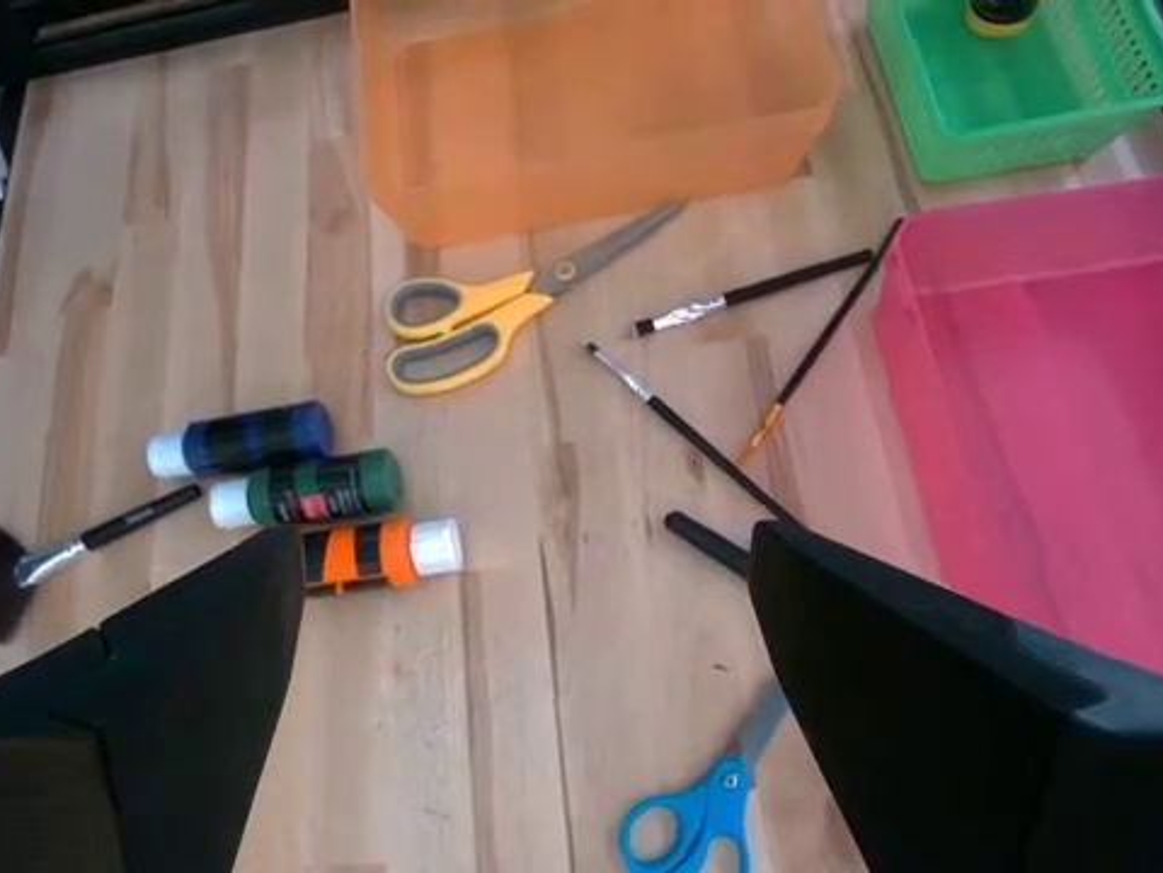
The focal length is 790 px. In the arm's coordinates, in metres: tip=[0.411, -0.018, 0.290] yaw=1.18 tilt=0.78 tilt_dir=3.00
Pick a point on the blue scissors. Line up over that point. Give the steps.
Blue scissors: pixel (708, 803)
Going straight down, the gripper lands at: (637, 701)
Offset right in the picture ~ 0.028 m
Offset up in the picture ~ -0.045 m
Picture right, in the arm's axes = (cos(yaw), sin(yaw)) = (cos(1.18), sin(1.18)) = (0.381, 0.925)
Picture up, in the arm's axes = (-sin(yaw), cos(yaw)) = (-0.925, 0.381)
Move = offset right * picture right + offset up * picture up = 0.028 * (0.381, 0.925) + (-0.045) * (-0.925, 0.381) = (0.052, 0.009) m
Target = tip + move = (0.411, -0.018) + (0.052, 0.009) = (0.463, -0.009) m
Length of the move = sqrt(0.052**2 + 0.009**2) = 0.053 m
Lined up to begin with (within 0.02 m)? 0.053 >= 0.02, so no
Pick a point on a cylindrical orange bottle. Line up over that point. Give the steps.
Cylindrical orange bottle: pixel (386, 554)
Going straight down, the gripper lands at: (637, 701)
Offset right in the picture ~ -0.117 m
Offset up in the picture ~ 0.068 m
Picture right, in the arm's axes = (cos(yaw), sin(yaw)) = (cos(1.18), sin(1.18)) = (0.381, 0.925)
Picture up, in the arm's axes = (-sin(yaw), cos(yaw)) = (-0.925, 0.381)
Move = offset right * picture right + offset up * picture up = -0.117 * (0.381, 0.925) + 0.068 * (-0.925, 0.381) = (-0.107, -0.082) m
Target = tip + move = (0.411, -0.018) + (-0.107, -0.082) = (0.304, -0.100) m
Length of the move = sqrt((-0.107)**2 + (-0.082)**2) = 0.135 m
Lined up to begin with (within 0.02 m)? 0.135 >= 0.02, so no
